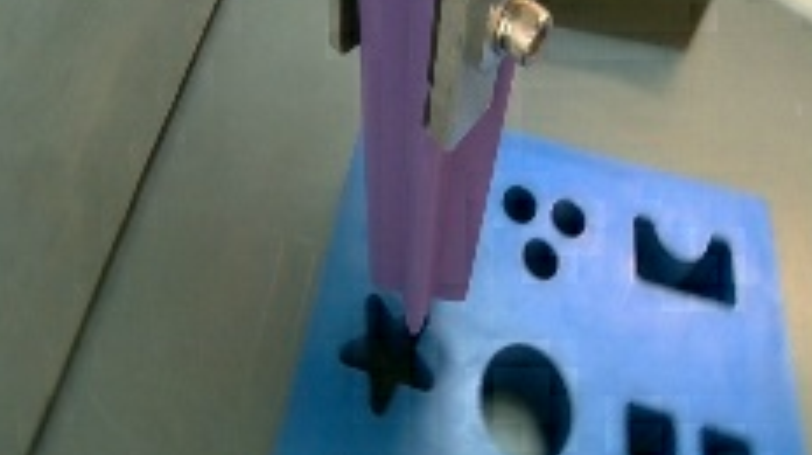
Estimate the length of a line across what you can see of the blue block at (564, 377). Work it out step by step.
True span ≈ 23.4 cm
Opposite edges: (299, 377), (792, 377)
Span in pixels = 792 - 299 = 493 px
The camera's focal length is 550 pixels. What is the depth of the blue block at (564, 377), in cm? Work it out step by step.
Depth = focal length * true span / span in pixels = 550 * 23.4 / 493 = 26.1 cm
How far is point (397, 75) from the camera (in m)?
0.15
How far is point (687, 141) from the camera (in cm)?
38.0
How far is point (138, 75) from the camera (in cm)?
37.8
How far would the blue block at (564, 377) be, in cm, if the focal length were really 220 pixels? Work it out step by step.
Depth = focal length * true span / span in pixels = 220 * 23.4 / 493 = 10.4 cm
